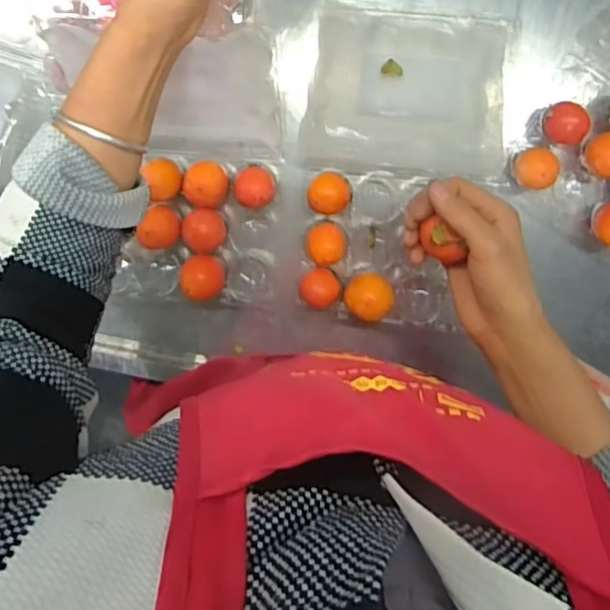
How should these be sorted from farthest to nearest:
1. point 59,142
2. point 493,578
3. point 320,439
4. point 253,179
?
point 253,179 > point 59,142 > point 320,439 > point 493,578

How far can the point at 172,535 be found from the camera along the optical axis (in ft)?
0.825

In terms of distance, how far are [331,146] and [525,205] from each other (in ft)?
0.661

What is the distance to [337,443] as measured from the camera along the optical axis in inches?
10.76

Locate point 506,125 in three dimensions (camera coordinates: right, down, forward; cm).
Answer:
(19.5, -17.7, 54.7)

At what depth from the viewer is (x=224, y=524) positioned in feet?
0.850

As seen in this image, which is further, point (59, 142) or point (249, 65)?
point (249, 65)

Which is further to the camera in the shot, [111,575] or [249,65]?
[249,65]

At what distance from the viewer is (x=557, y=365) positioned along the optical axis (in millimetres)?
433

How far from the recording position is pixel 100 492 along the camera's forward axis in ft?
0.858

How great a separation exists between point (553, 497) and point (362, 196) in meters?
0.358

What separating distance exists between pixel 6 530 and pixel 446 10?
54.0 cm

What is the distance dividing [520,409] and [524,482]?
0.574ft

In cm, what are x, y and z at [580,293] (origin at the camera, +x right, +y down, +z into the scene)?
(27.4, -2.0, 60.4)

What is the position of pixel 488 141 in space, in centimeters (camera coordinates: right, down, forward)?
(18.4, -16.9, 57.2)

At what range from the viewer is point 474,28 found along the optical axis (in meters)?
0.533

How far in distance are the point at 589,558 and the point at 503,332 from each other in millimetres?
193

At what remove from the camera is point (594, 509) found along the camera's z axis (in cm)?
30.7

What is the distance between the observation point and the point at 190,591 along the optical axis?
0.229 meters

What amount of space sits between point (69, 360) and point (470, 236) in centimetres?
28.0

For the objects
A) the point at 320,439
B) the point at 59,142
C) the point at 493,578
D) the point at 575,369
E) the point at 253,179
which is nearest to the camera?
the point at 493,578

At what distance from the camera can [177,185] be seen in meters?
0.552

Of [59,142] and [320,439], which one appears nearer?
[320,439]
